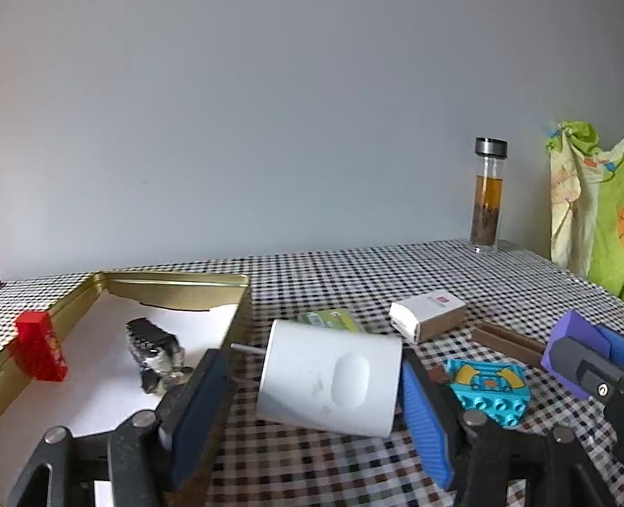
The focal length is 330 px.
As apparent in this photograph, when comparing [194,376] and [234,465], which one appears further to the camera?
[234,465]

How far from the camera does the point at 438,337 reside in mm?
296

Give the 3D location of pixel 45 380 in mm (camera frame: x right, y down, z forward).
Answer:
(-232, 106, 193)

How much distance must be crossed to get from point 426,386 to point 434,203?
537 mm

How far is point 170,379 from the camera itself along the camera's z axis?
0.204 metres

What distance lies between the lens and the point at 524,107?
546 millimetres

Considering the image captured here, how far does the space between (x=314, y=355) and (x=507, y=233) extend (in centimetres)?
68.5

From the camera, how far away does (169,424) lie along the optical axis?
0.068 metres

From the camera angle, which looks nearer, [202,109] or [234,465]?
[234,465]

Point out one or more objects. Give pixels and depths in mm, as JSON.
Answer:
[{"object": "white charger block", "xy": [329, 378], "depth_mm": 98}, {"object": "red block", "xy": [40, 347], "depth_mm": 184}, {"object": "metal watch", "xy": [155, 349], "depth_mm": 193}, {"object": "open gold tin", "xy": [176, 283], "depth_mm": 319}]

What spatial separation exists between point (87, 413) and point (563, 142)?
0.932 m

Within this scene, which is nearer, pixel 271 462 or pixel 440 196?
pixel 271 462

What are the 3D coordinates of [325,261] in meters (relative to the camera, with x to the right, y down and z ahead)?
(0.021, 0.013, 0.496)

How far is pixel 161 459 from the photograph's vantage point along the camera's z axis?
0.060 metres

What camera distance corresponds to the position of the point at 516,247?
1.904 feet

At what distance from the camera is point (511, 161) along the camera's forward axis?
57.8cm

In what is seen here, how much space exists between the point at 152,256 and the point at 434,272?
45.0 cm

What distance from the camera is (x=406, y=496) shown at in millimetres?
139
